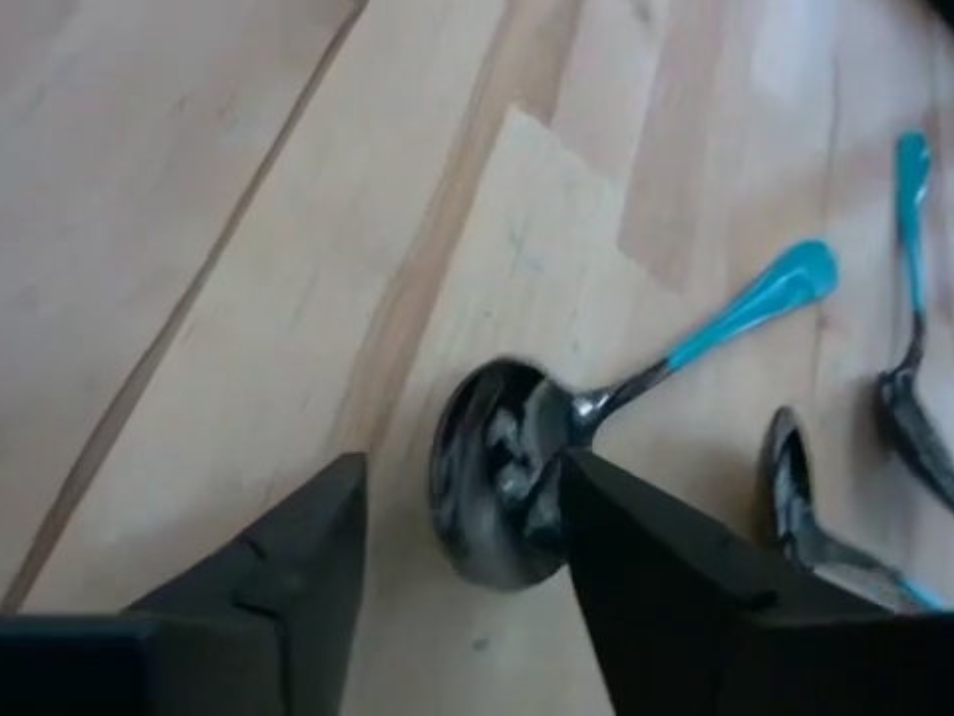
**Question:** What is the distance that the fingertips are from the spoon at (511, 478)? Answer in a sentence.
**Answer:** The spoon at (511, 478) sits 0.008 m from the gripper's fingertips.

